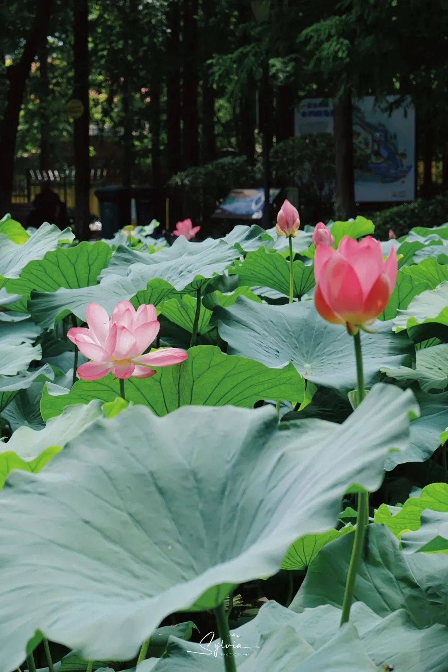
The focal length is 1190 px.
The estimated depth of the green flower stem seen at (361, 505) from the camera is 1.87 meters.
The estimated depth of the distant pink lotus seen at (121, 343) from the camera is 2.06 meters.
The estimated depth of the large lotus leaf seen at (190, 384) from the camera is 2.13 meters.
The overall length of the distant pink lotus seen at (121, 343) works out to 0.21 meters.
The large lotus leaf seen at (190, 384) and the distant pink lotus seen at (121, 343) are 0.16 meters apart.
